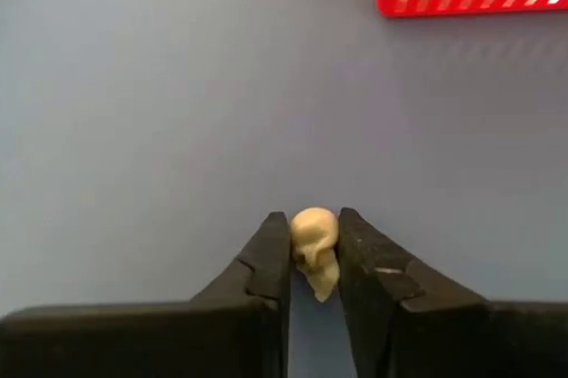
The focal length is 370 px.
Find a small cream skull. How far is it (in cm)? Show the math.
Location: (314, 223)
Endpoints: (313, 208), (316, 298)
Apparent span = sqrt((316 - 313)^2 + (298 - 208)^2) = 90 px
Real span: about 2.5 cm
Distance from the camera = focal length * real span / apparent span = 370 * 2.5 / 90 = 10.3 cm
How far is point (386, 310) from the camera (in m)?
0.067
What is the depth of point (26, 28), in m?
0.143
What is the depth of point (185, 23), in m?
0.137
